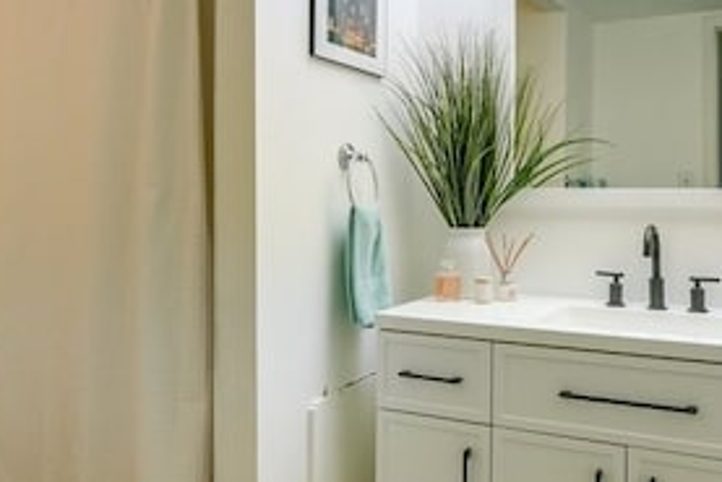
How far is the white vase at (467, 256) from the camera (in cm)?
208.8
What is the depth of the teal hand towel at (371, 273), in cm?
197.0
